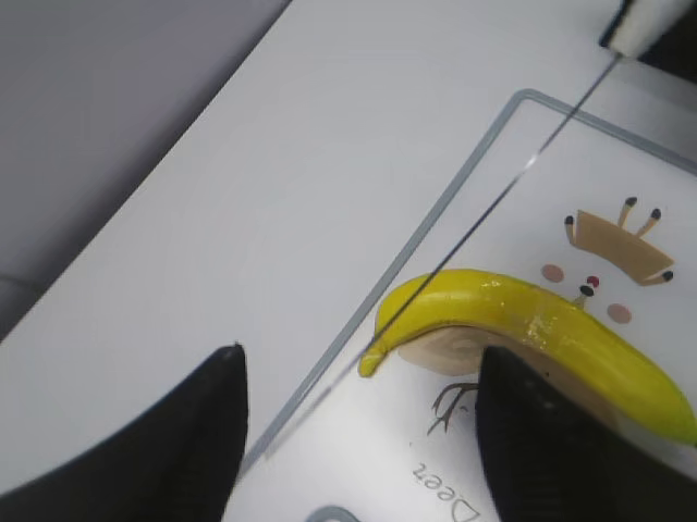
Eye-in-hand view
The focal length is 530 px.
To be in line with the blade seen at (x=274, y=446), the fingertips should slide 53 mm left.
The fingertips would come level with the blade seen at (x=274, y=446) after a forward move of 178 mm.
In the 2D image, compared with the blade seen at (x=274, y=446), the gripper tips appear higher.
